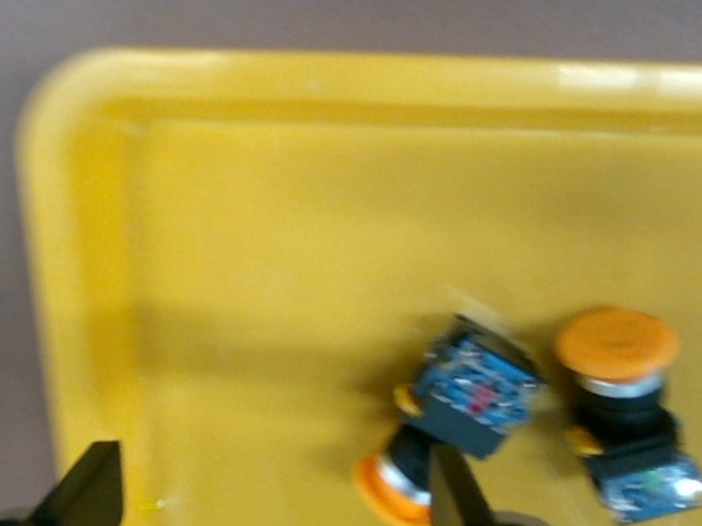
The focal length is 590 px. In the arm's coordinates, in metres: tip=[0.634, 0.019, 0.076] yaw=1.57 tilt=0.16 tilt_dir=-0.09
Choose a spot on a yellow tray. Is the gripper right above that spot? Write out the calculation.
Yellow tray: pixel (225, 262)
Where the gripper would land: (294, 342)
Error right in the image ~ -0.026 m
Error up in the image ~ 0.034 m
Image right, in the arm's axes = (cos(yaw), sin(yaw)) = (cos(1.57), sin(1.57)) = (0.001, 1.000)
Image up, in the arm's axes = (-sin(yaw), cos(yaw)) = (-1.000, 0.001)
Move = error right * image right + error up * image up = -0.026 * (0.001, 1.000) + 0.034 * (-1.000, 0.001) = (-0.034, -0.026) m
New position = tip + move = (0.634, 0.019) + (-0.034, -0.026) = (0.600, -0.007) m
Distance to move = sqrt((-0.034)**2 + (-0.026)**2) = 0.043 m
Lined up (within 0.02 m)? 0.043 >= 0.02, so no
